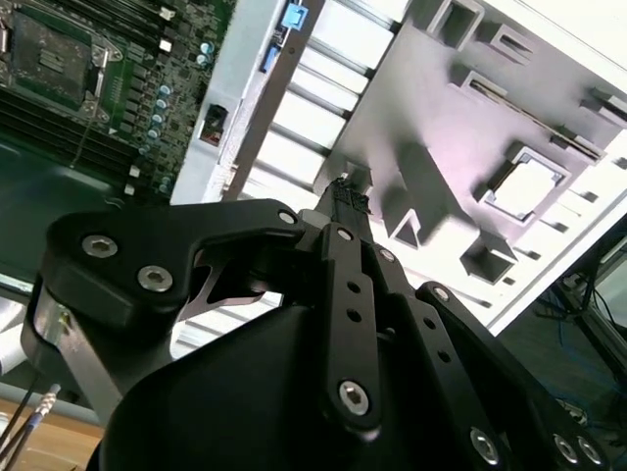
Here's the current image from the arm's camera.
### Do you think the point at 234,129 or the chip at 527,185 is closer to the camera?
It looks like the point at 234,129 is nearer.

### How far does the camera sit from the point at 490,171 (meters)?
About 0.364 meters from the camera.

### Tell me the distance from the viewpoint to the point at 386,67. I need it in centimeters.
Estimated at 32.2 centimeters.

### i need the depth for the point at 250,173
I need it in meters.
I'd estimate 0.382 meters.

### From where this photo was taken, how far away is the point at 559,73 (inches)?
I'd say 12.5 inches.

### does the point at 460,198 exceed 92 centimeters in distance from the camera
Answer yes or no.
no

